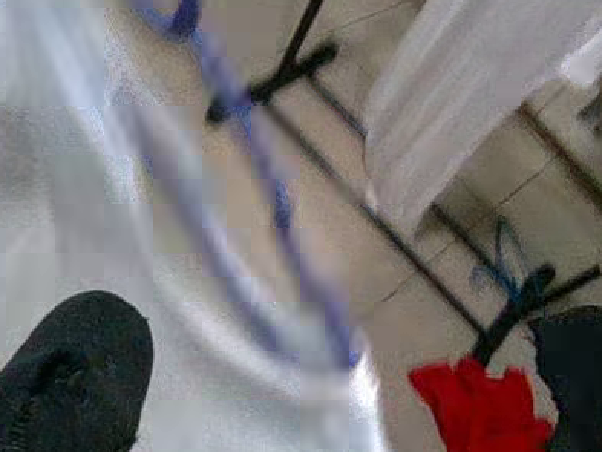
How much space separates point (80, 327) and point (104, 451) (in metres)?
0.02

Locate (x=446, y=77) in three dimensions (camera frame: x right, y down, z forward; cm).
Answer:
(23.6, -24.1, 102.6)

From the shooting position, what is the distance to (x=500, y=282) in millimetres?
1248

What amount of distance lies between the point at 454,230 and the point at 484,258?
8.4 centimetres

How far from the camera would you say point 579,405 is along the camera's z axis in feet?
0.27

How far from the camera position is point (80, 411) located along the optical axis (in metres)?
0.07

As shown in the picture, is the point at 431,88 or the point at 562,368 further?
the point at 431,88

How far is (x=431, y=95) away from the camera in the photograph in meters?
1.06

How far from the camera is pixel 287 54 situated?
125.4cm

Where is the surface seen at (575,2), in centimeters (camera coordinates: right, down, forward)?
(34.0, -27.6, 78.6)

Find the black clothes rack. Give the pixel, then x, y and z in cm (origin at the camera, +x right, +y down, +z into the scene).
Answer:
(290, 69), at (-2.4, -32.2, 130.6)

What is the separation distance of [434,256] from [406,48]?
39.6 centimetres

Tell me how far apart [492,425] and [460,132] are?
49.0 centimetres

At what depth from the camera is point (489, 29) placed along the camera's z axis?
0.94m

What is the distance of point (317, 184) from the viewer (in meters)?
1.20

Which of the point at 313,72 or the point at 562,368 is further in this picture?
the point at 313,72

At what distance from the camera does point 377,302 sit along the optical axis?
3.636 ft
